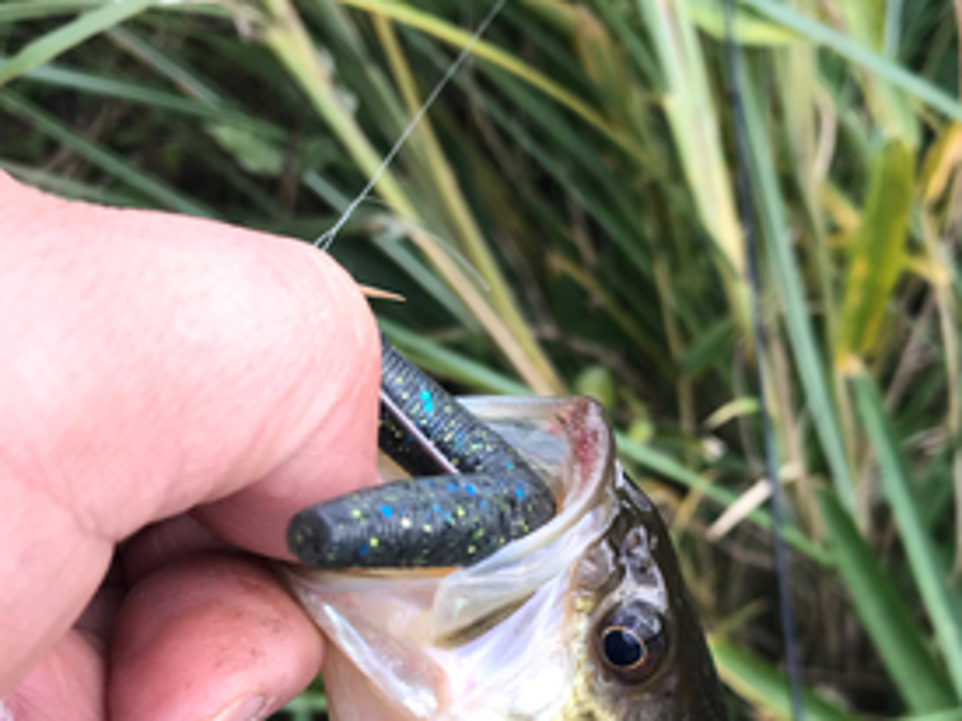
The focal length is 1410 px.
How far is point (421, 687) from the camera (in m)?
0.28
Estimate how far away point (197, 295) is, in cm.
23.8
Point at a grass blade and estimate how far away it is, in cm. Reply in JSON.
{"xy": [921, 554], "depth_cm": 43.1}
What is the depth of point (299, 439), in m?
0.26
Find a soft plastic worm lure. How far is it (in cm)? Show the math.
Pixel: (435, 491)
Endpoints: (295, 554), (508, 446)
Size in the image = √((508 - 295)² + (554 - 446)²) = 239 px
True size ≈ 4.2 cm
Distance = focal length × true size / size in the image = 1410 × 4.2 / 239 = 24.8 cm
